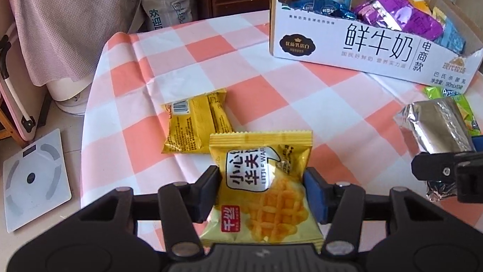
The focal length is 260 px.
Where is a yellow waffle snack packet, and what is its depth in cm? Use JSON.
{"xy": [196, 117], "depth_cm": 22.6}
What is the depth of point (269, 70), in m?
0.303
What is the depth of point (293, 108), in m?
0.264
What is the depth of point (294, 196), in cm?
13.3
